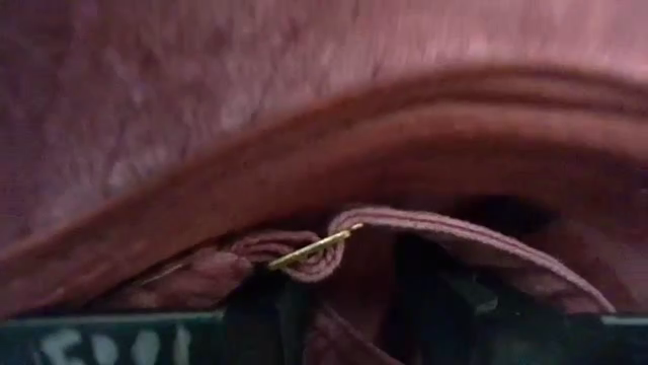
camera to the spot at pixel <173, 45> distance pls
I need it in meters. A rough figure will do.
0.06 meters
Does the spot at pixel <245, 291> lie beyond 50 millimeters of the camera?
yes
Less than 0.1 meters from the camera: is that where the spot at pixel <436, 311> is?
yes
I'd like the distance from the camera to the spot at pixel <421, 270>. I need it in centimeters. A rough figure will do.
8 centimeters
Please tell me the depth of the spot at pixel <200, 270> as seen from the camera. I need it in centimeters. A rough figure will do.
7 centimeters
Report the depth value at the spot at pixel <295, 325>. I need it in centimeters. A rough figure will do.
8 centimeters
